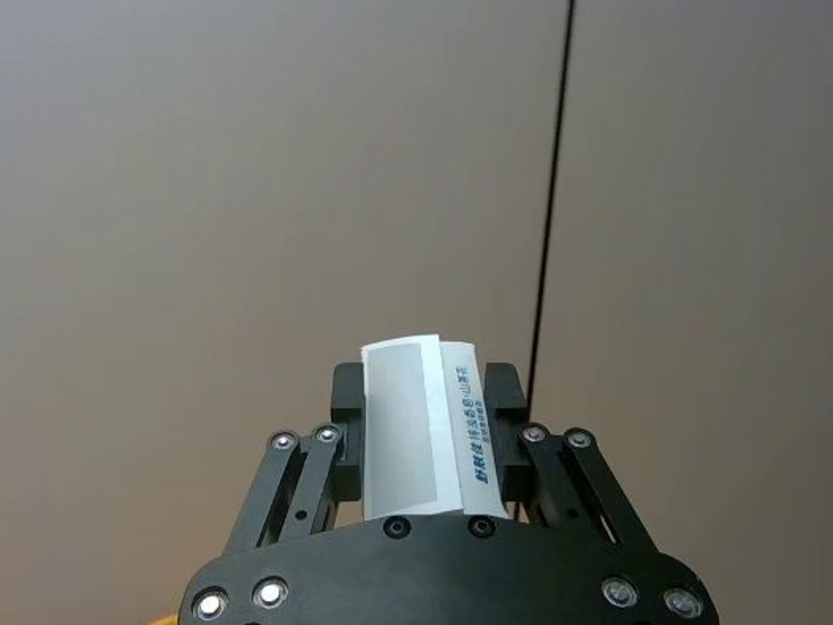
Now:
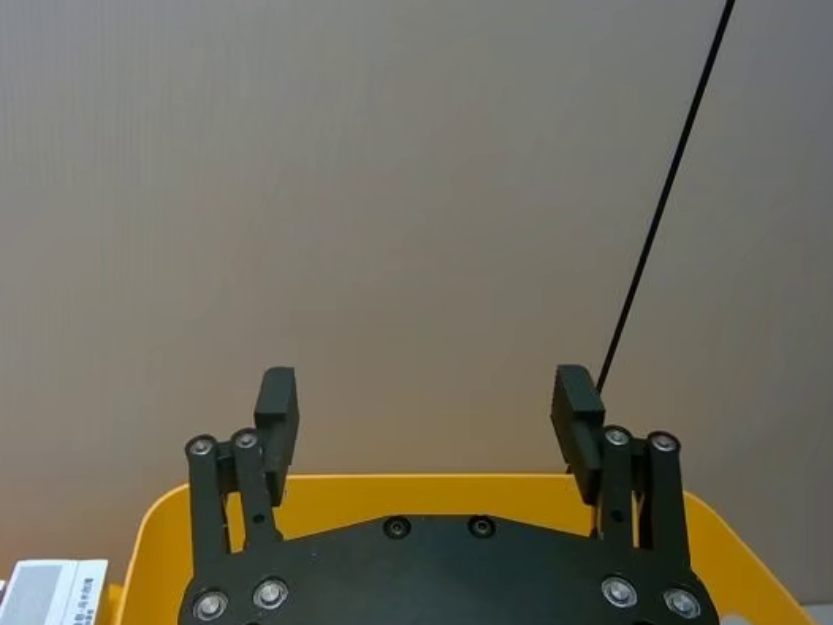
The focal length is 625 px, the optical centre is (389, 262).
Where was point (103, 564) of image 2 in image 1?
out of view
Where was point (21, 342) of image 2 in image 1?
[27, 509]
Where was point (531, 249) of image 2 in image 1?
hidden
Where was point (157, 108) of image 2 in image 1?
[123, 324]
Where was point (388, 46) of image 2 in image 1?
[287, 263]
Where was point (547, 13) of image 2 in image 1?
[403, 226]
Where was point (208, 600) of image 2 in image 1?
on the gripper
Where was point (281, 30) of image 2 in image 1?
[207, 262]
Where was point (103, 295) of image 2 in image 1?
[89, 466]
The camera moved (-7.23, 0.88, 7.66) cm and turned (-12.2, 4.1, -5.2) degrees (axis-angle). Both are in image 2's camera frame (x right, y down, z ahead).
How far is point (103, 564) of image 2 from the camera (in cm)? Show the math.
In image 1: out of view, so can't triangulate
Depth ≈ 25.7 cm
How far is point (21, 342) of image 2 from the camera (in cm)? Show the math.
In image 1: (27, 509)
Lens distortion: small
Without the rotation = (27, 509) rotated by (12.2, -4.1, 5.2) degrees = (-29, 338)
Disparity in x = -29 − 21 = -50 px
Pixels from centre = -29 − 389 = -418 px
Depth = (focal length × move right − pixels from centre × move ahead) ÷ disparity = (625 × (-7.23) − (-418) × 7.66) ÷ (-50) = (-4518.75 − (-3201.88)) ÷ (-50) = -1316.87 ÷ (-50) = 26.3 cm
